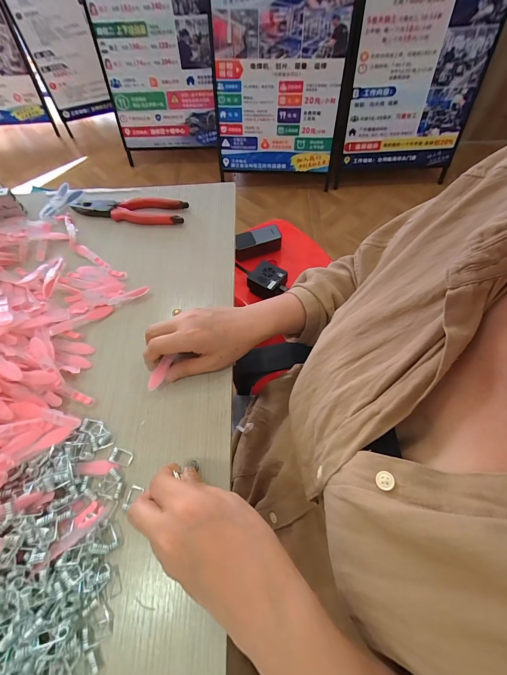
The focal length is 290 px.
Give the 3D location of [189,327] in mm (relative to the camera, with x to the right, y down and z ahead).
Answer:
(-65, -10, 302)

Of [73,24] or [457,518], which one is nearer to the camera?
[457,518]

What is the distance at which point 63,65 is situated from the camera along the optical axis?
5.844 ft

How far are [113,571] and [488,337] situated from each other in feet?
1.146

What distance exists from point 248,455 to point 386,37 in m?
1.831

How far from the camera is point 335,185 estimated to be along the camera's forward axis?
5.320 feet

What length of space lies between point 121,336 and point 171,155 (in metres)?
1.669

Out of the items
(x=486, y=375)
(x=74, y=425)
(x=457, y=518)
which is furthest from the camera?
(x=74, y=425)

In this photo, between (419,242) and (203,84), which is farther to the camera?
(203,84)

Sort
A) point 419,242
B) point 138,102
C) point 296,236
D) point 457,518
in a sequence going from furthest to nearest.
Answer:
point 138,102, point 296,236, point 419,242, point 457,518

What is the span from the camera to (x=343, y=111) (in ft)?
4.558

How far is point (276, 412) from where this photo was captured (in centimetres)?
44.9

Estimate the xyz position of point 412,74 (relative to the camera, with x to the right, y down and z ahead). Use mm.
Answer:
(751, -1244, 1389)

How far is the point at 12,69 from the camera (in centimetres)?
171.6

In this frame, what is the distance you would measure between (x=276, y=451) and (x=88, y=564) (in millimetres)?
219

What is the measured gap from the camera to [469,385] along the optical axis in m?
0.190

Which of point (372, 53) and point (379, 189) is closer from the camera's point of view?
point (372, 53)

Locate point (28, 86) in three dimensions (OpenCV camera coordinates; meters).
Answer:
(-1.348, -1.509, 1.763)

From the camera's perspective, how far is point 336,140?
1.471 m

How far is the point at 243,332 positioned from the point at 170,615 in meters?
0.260

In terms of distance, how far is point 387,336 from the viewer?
0.234 meters

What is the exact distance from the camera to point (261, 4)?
1.304 m

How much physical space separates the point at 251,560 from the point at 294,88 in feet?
5.779
